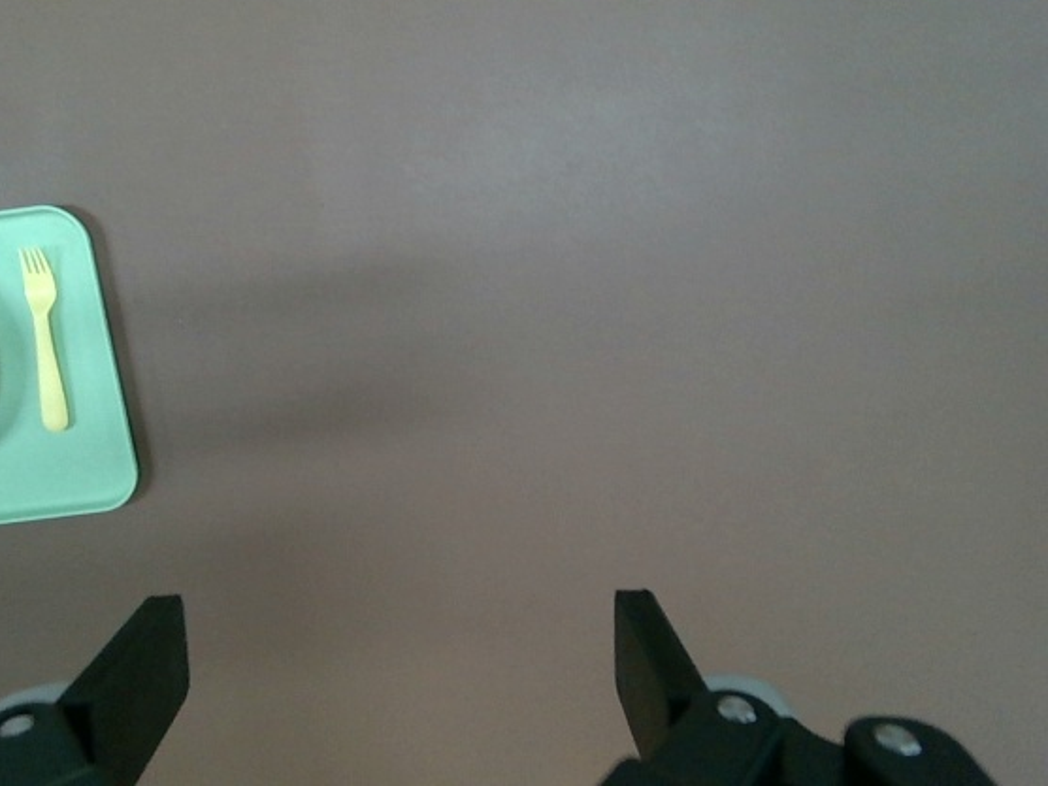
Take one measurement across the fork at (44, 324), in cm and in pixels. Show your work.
Physical size ≈ 15.7 cm
Edges: (34, 247), (59, 430)
Size in pixels = √((59 − 34)² + (430 − 247)²) = 185 px
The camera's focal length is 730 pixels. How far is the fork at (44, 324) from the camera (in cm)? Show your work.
Distance from the camera = focal length × physical size ÷ size in pixels = 730 × 15.7 ÷ 185 = 62.0 cm
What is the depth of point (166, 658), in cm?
13.8
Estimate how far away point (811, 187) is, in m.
0.604
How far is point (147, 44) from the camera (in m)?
0.579
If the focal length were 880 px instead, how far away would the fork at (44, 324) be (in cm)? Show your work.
Distance from the camera = focal length × physical size ÷ size in pixels = 880 × 15.7 ÷ 185 = 74.7 cm
